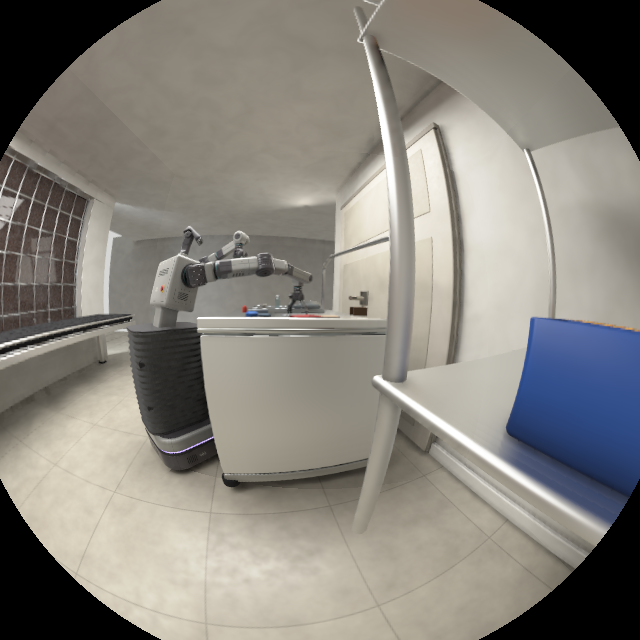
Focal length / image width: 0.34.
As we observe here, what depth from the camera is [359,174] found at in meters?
2.279

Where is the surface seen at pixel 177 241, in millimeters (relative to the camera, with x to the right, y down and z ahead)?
(-4188, -2307, 5073)

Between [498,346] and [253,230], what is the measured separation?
5740 millimetres

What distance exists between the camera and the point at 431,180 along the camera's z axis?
1.090 m

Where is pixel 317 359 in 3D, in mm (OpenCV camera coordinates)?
(-10, 162, 872)

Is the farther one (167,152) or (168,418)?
(167,152)

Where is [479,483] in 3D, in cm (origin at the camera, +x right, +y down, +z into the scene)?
(87.1, 89.3, 69.7)

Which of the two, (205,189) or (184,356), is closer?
(184,356)

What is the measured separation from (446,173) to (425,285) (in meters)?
0.773

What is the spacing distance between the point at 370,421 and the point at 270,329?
67.4cm

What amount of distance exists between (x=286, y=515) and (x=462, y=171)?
6.954ft

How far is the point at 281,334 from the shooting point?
85.5 centimetres

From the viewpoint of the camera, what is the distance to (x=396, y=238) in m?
0.194

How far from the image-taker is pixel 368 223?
6.564 ft

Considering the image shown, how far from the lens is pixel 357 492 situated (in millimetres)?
890

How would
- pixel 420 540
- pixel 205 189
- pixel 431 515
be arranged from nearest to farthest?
pixel 420 540 < pixel 431 515 < pixel 205 189

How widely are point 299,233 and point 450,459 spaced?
5820 mm

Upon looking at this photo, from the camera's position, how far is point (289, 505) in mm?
790

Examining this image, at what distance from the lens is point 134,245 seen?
4648mm

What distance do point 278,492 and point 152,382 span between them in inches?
34.25

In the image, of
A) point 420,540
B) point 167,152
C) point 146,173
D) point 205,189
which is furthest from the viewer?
point 205,189

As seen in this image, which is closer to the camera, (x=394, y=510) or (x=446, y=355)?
(x=394, y=510)

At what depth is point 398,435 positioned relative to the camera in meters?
1.421
